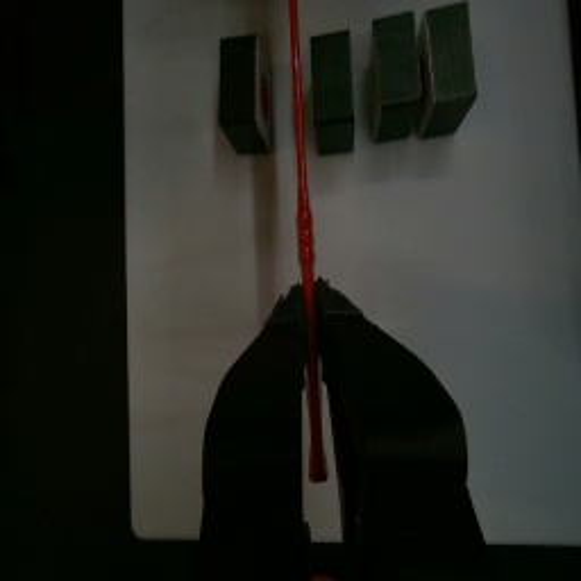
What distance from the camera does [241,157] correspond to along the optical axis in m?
0.203

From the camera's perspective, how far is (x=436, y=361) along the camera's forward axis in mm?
183

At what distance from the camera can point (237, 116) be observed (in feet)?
0.543

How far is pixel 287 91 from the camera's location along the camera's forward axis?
0.201 meters

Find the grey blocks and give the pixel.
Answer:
[375, 76]

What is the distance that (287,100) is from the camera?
7.90 inches

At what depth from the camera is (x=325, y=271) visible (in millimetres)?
193

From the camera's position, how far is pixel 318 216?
19.4 cm
